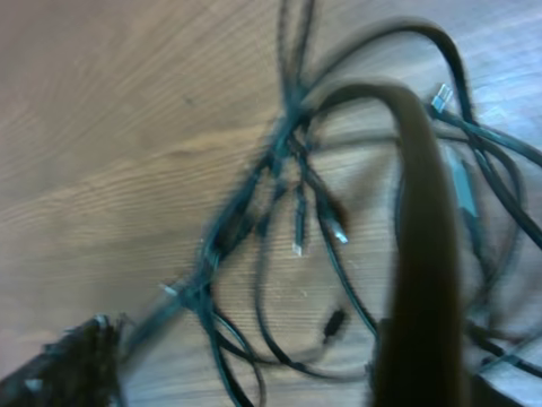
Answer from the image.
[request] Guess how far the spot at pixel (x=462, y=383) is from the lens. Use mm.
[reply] Approximately 63 mm.
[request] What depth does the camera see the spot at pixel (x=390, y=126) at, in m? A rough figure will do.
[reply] Approximately 0.23 m.
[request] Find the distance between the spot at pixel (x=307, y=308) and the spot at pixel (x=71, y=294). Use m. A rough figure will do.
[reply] Approximately 0.29 m.
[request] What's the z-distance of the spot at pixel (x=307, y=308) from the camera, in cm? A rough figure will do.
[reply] Approximately 26 cm.
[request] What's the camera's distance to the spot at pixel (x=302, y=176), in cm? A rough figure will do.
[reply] Approximately 26 cm.
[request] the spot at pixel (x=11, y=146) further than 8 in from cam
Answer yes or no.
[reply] Yes.
